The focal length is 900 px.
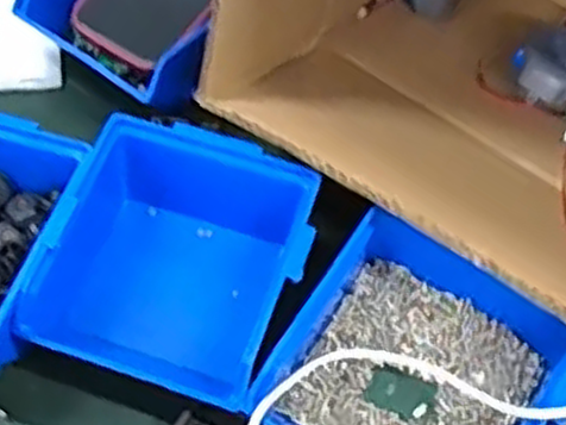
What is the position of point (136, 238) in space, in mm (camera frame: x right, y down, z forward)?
(-86, 15, 513)

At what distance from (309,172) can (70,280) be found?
14.4 cm

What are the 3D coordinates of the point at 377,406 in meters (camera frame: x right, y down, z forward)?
(0.045, 0.096, 0.447)

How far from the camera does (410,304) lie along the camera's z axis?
470 mm

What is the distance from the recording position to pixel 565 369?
16.34 inches

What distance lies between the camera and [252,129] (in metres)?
0.478

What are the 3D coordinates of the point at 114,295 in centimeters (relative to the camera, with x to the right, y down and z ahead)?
(-9.4, 4.6, 49.0)

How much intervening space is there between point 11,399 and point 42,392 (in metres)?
0.016

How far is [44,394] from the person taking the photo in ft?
1.474

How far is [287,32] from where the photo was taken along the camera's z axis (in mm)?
521

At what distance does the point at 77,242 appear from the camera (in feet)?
1.651

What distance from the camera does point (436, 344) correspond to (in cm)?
46.1

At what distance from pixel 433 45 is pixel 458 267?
0.604 ft

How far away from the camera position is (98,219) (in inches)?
20.14

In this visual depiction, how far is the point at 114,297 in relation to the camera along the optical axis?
489mm
